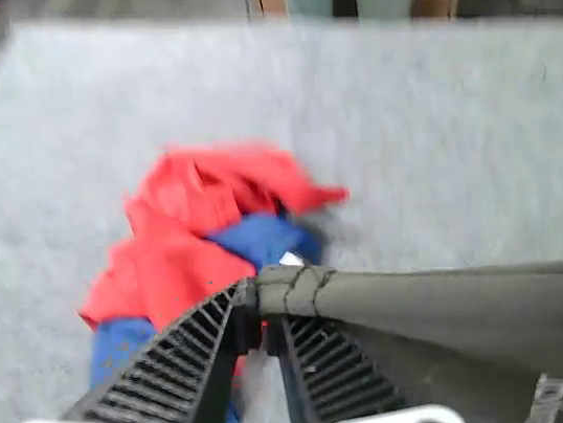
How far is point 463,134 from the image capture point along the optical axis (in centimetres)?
42.9

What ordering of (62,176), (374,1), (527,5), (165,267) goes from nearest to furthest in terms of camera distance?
(165,267), (62,176), (374,1), (527,5)

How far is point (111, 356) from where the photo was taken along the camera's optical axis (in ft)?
1.195

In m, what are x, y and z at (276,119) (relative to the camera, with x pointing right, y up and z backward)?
(-0.005, 0.092, -0.474)

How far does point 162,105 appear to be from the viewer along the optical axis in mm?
511

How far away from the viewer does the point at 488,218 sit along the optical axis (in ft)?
1.274

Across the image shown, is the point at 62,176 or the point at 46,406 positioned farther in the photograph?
the point at 62,176

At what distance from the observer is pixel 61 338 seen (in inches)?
16.07

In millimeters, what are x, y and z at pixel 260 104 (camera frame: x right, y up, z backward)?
(-22, 110, -487)

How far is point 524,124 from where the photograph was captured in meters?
0.423

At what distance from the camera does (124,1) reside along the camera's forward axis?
1.782 meters

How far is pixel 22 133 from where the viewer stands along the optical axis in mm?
529

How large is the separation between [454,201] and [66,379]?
0.348 meters

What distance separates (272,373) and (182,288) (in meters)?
0.096

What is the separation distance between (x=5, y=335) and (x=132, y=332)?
0.451ft

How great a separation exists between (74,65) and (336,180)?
0.356 meters

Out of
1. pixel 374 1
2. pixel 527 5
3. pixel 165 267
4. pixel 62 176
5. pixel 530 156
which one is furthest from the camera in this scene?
pixel 527 5

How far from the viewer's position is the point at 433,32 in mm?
491

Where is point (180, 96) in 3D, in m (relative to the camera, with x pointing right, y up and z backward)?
(-0.109, 0.124, -0.512)

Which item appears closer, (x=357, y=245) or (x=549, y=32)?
(x=357, y=245)

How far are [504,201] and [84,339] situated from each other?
0.366 meters

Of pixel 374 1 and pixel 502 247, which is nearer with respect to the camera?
pixel 502 247

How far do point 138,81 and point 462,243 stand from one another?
0.381 m
